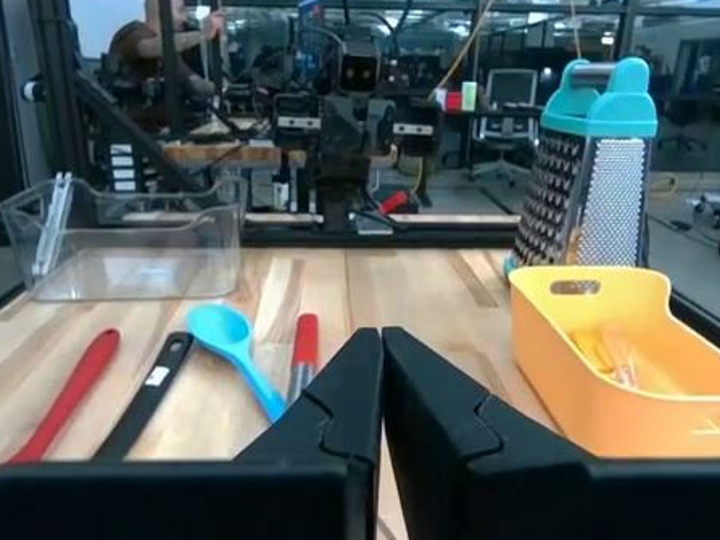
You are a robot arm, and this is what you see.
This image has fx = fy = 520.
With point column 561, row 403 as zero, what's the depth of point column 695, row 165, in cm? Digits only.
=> 396.9
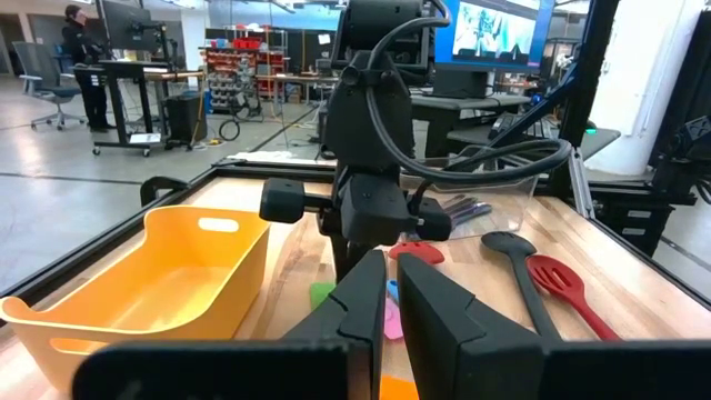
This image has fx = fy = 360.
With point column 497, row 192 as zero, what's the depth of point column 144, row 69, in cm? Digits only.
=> 268.5
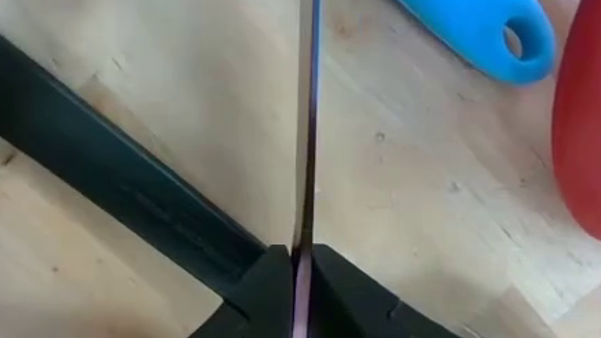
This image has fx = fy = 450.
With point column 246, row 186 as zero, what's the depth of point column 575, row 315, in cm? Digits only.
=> 2.1
